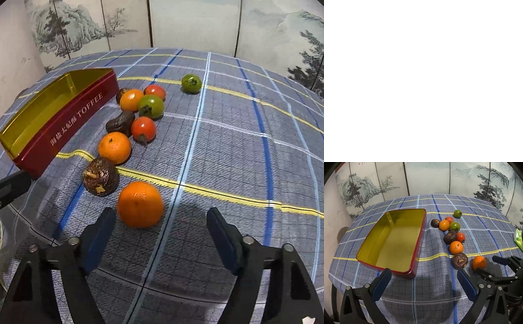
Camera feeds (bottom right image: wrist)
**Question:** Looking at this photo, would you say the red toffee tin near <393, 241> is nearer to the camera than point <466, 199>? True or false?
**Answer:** true

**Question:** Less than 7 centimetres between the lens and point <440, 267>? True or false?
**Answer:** false

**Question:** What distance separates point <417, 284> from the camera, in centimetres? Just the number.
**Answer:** 16.1

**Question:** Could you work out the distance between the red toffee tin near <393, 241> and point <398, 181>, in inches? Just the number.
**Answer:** 35.5

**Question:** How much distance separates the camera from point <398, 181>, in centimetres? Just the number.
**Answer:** 69.9

